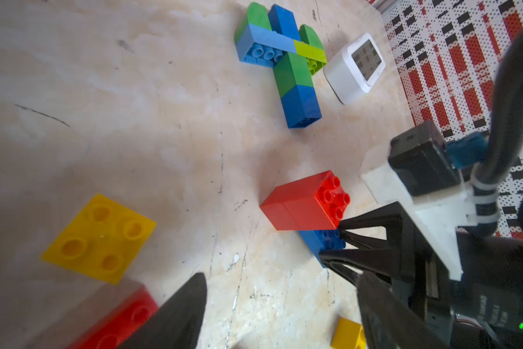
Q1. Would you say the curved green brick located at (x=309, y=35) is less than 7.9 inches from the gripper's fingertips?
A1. No

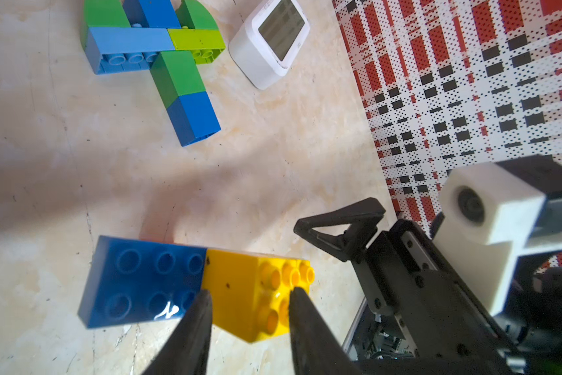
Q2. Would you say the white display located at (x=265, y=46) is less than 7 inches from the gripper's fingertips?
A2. No

